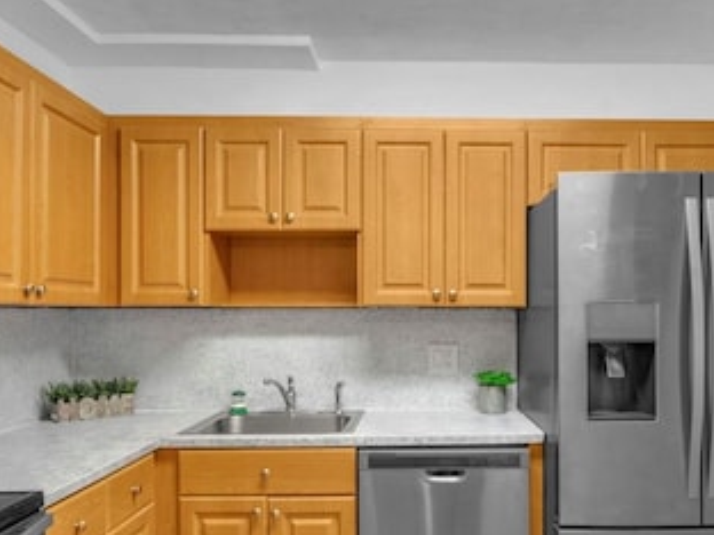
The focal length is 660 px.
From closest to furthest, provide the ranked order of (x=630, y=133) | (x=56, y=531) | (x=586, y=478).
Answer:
(x=56, y=531), (x=586, y=478), (x=630, y=133)

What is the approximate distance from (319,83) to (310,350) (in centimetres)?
124

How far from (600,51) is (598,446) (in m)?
1.78

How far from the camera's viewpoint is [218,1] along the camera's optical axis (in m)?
2.66

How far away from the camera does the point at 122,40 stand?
9.83 ft

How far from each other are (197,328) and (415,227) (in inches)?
45.1

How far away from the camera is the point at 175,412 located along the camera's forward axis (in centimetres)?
311

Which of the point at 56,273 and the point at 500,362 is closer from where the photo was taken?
the point at 56,273

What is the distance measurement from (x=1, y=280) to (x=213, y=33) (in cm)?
137

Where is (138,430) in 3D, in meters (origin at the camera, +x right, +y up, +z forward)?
(-0.82, -0.63, 2.60)

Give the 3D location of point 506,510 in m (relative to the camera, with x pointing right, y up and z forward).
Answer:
(0.55, -0.89, 2.30)

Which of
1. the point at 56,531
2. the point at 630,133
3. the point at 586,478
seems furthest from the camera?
the point at 630,133

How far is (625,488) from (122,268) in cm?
217

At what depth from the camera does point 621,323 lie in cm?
215

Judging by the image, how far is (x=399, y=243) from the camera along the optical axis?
111 inches

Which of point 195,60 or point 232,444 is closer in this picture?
point 232,444

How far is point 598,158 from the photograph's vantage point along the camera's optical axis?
2.78 meters

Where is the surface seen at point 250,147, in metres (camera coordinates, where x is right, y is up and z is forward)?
(-0.43, 0.49, 2.92)

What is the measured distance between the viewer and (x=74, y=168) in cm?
262

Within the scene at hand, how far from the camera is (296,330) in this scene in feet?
10.3

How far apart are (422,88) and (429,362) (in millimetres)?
1271

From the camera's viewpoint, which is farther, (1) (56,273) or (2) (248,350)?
(2) (248,350)

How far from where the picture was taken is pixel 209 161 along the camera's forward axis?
2932mm
